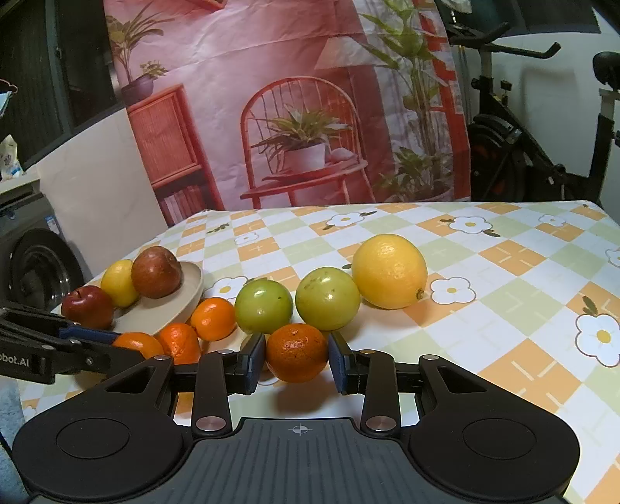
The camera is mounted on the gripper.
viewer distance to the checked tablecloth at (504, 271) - 211 millimetres
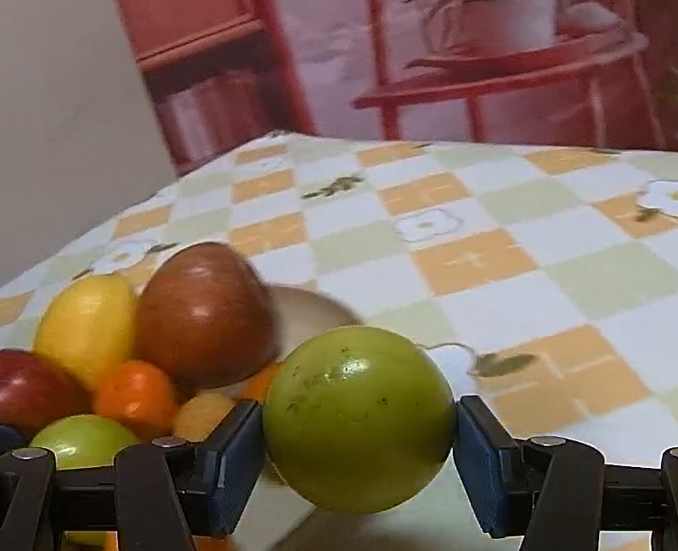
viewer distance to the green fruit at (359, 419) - 129 millimetres
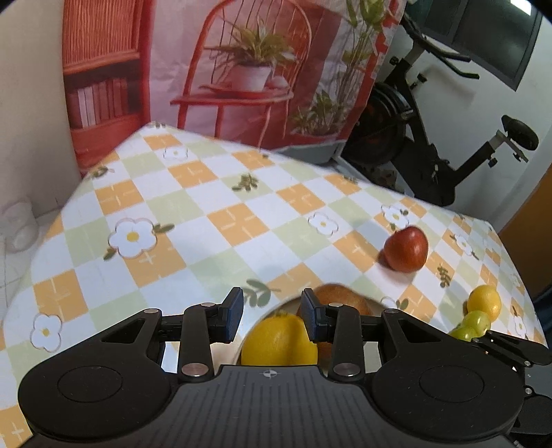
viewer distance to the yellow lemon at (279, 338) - 158 millimetres
